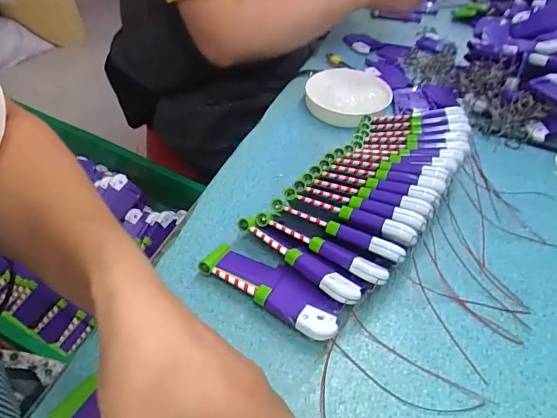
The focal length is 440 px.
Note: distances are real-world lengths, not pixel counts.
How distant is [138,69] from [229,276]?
0.68 m

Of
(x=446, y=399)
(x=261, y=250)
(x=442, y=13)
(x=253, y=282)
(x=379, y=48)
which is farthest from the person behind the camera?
(x=442, y=13)

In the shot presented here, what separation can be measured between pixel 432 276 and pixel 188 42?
23.38 inches

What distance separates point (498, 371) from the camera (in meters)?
0.33

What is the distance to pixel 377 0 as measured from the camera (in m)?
0.69

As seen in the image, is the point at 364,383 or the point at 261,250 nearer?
the point at 364,383

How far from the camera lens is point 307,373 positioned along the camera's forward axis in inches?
12.30

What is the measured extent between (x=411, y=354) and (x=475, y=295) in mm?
88

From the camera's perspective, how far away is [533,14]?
2.597ft

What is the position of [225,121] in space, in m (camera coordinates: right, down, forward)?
(-0.091, -0.151, 0.755)

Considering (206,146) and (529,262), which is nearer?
(529,262)

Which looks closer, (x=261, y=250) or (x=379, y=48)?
(x=261, y=250)

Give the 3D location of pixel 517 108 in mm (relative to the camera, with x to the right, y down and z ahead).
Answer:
(310, -130, 569)

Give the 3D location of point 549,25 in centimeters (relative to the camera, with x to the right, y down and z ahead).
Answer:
(46.6, -31.5, 75.5)

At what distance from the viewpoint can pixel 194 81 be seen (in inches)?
33.96

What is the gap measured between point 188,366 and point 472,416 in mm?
209

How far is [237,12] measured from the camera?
2.154 feet

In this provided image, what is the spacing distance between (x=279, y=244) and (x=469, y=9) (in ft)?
2.57

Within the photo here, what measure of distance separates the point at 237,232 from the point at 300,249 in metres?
0.07

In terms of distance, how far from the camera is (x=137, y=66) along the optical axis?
0.88 m

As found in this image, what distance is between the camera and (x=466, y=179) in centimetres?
44.5

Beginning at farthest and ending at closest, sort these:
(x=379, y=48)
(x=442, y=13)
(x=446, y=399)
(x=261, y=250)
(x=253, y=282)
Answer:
(x=442, y=13) → (x=379, y=48) → (x=261, y=250) → (x=253, y=282) → (x=446, y=399)

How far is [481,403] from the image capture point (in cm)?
30.7
